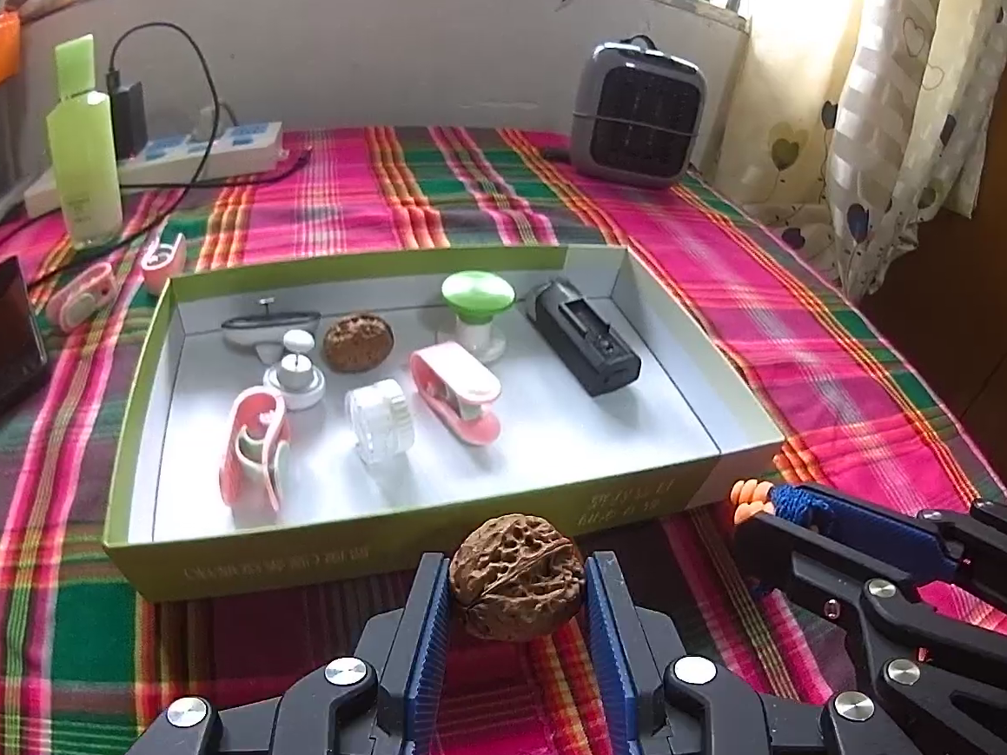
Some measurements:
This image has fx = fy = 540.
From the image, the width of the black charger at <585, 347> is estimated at twenty-eight millimetres.
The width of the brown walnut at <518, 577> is twenty-nine millimetres.
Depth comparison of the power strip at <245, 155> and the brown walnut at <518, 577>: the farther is the power strip.
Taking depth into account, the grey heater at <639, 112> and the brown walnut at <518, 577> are four hundred forty millimetres apart.
